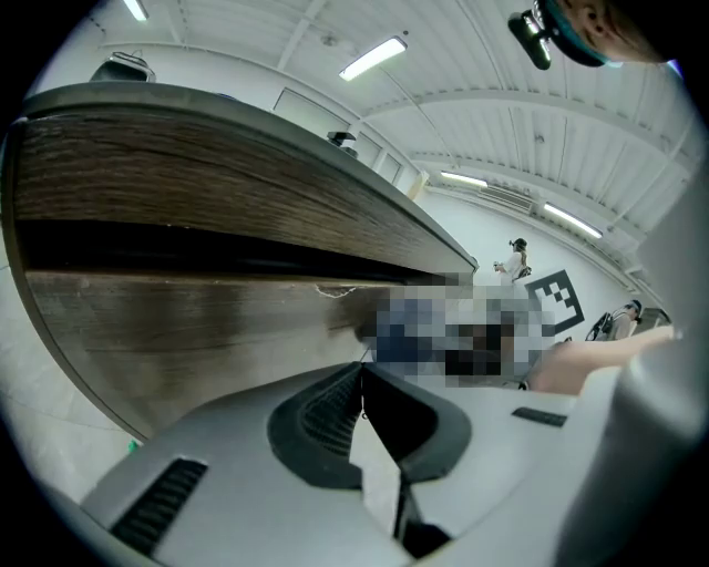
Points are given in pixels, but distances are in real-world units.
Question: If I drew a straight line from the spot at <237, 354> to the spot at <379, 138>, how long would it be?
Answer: 186.0 in.

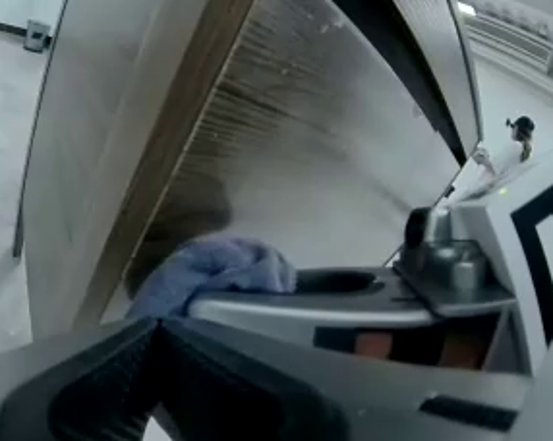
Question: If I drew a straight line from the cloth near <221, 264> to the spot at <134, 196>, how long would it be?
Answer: 2.2 in.

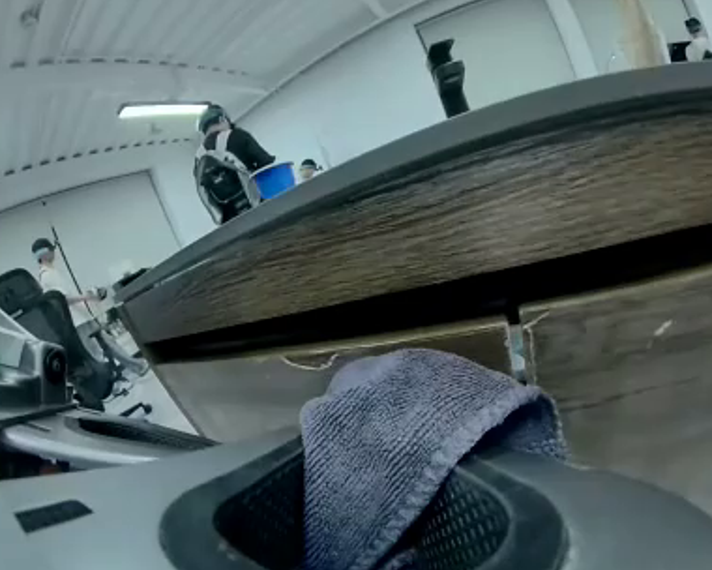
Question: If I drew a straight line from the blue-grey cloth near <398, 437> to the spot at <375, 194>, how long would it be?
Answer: 3.8 in.

